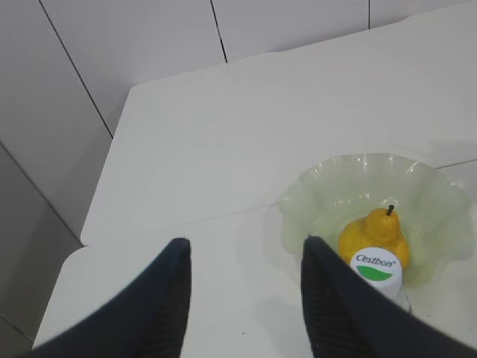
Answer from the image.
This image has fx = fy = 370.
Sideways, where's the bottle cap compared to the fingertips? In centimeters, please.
8.7 cm to the right.
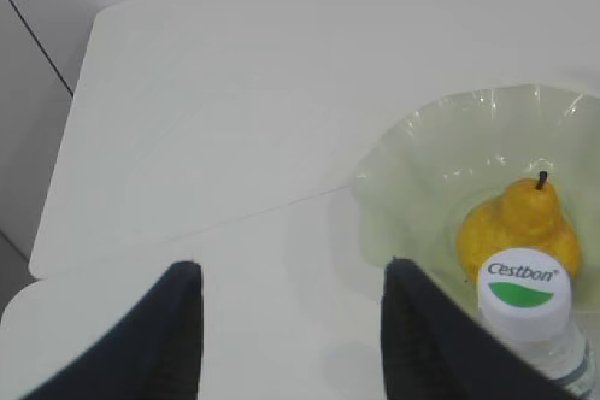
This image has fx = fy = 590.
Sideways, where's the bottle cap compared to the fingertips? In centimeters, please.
8.5 cm to the right.
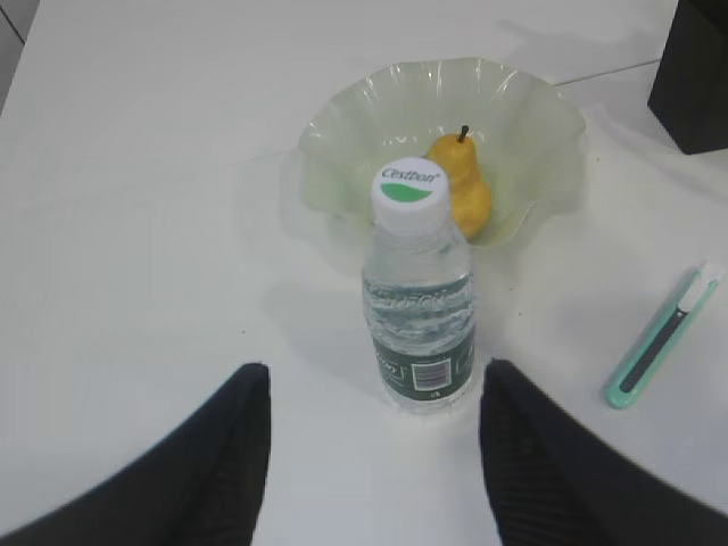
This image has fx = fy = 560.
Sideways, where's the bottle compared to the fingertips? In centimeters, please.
2.1 cm to the right.
